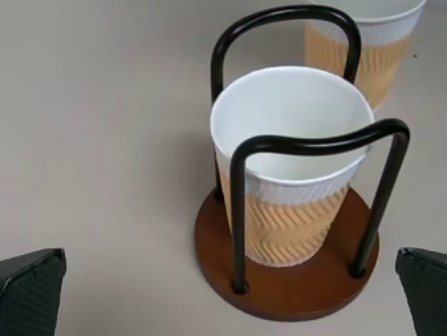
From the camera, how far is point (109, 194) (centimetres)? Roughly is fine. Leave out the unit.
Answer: 34
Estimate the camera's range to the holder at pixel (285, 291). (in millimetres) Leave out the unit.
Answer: 282
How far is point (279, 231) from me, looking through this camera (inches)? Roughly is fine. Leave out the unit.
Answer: 10
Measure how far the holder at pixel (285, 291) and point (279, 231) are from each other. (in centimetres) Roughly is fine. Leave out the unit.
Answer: 5
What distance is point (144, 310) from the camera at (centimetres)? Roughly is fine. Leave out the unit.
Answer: 29
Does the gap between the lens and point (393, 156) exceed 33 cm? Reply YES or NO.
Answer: NO
